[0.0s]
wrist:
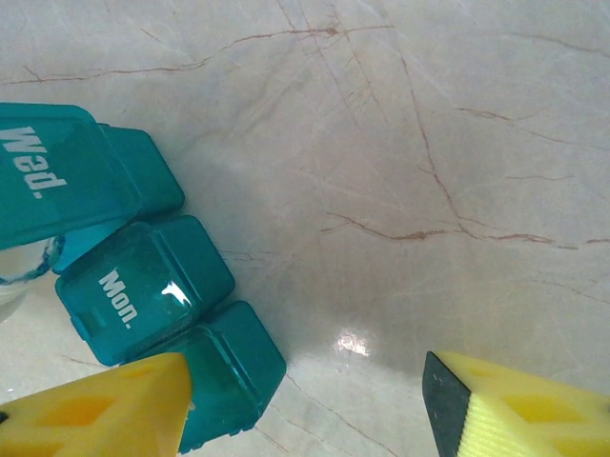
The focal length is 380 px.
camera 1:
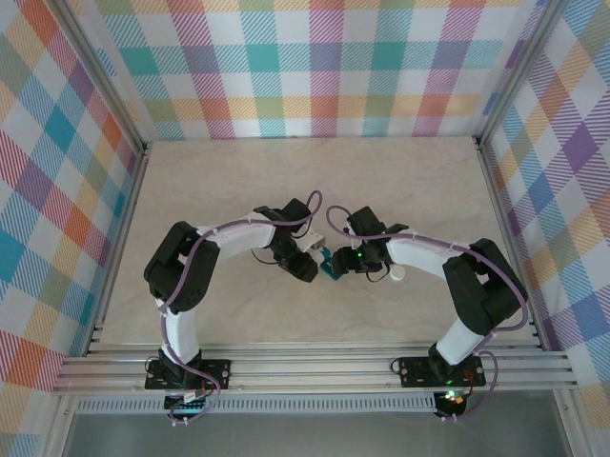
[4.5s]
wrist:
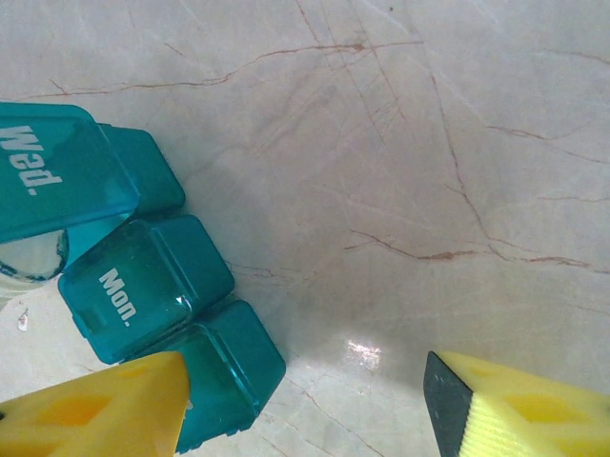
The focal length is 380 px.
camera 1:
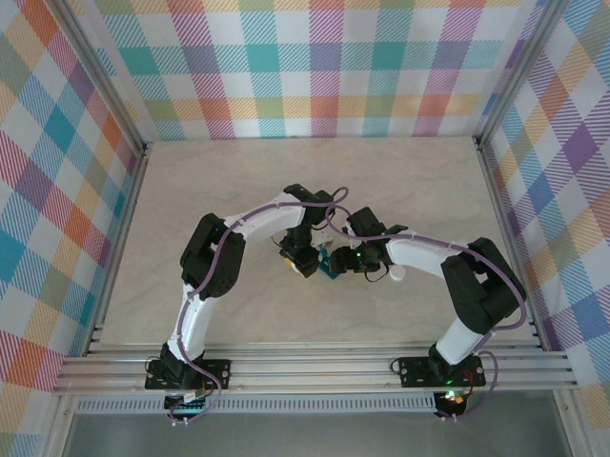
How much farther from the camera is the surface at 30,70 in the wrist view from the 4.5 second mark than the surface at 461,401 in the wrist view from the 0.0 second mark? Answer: 2.0 inches
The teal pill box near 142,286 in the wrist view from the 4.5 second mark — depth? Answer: around 3.7 inches
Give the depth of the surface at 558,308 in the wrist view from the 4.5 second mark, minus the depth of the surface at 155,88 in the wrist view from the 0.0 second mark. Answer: -0.9 inches
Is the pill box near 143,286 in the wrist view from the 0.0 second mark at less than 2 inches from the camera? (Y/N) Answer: N
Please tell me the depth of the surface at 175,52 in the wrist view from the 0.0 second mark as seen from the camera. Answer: around 4.0 inches
